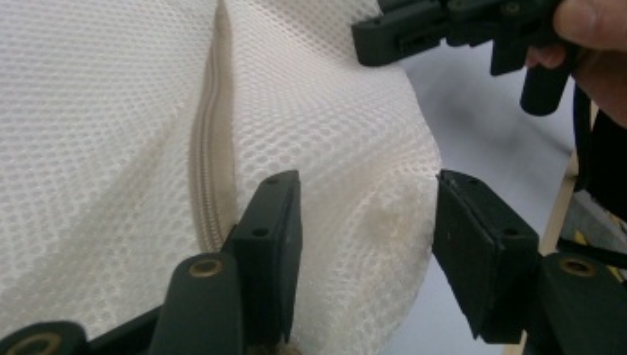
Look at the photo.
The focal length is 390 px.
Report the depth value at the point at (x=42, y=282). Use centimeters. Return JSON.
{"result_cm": 11.3}
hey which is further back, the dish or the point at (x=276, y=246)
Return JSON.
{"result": null}
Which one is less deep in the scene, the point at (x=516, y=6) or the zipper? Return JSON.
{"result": "zipper"}
